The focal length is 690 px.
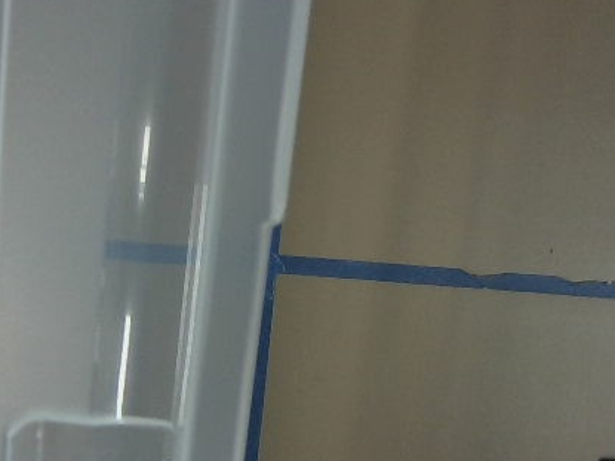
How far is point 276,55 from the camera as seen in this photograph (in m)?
0.333

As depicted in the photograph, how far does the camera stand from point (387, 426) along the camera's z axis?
0.373 m

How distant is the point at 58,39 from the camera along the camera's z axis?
32.4 cm

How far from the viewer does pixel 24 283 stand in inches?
13.56

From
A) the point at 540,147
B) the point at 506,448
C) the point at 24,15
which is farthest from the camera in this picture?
the point at 506,448

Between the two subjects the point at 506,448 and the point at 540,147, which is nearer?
the point at 540,147

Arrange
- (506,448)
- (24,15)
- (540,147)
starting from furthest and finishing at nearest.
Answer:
(506,448) > (540,147) > (24,15)

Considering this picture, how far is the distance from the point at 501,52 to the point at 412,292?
0.426 feet

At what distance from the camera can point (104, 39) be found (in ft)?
1.069

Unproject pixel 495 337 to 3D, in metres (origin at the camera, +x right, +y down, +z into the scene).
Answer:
(0.101, 0.058, 0.369)

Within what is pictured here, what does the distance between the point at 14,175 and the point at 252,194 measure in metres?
0.114

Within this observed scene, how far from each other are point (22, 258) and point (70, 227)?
1.10 inches

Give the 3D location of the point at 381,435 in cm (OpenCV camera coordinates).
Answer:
(4.0, 11.1, 37.4)

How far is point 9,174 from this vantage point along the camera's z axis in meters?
0.334

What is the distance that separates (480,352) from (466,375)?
1.5 cm

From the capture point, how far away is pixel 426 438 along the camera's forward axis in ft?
1.235

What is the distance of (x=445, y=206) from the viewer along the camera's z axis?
35.3cm

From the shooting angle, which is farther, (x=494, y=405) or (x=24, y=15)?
(x=494, y=405)

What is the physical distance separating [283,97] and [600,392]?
0.238 m

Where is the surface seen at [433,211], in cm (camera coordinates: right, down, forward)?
(6.5, -1.0, 35.3)

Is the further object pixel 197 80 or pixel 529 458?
pixel 529 458

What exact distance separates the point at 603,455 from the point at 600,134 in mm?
183

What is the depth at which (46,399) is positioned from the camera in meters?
0.357
